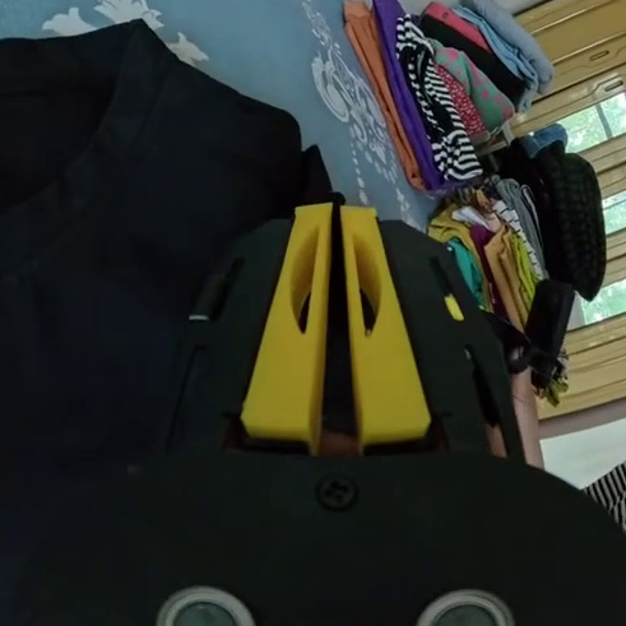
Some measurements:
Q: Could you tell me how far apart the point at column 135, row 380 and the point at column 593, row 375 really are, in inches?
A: 108.9 inches
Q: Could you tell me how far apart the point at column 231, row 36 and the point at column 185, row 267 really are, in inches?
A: 13.2 inches
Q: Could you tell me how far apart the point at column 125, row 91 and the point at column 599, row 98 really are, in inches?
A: 85.7 inches
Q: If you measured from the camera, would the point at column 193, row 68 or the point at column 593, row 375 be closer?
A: The point at column 193, row 68
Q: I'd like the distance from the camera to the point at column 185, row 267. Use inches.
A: 10.4 inches
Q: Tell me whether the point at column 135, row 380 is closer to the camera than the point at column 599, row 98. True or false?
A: True
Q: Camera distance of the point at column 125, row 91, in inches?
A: 8.4 inches
